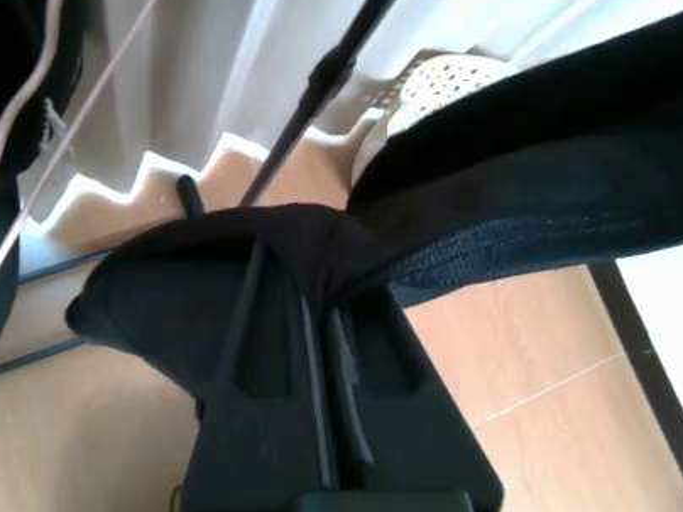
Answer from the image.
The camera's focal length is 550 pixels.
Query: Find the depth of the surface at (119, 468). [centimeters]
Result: 110 centimetres
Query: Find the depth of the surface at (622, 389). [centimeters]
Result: 161 centimetres
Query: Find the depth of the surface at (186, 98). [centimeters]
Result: 97 centimetres
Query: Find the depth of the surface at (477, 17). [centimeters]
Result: 110 centimetres
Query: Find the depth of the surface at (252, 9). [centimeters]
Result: 72 centimetres
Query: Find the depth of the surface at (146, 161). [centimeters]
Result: 125 centimetres
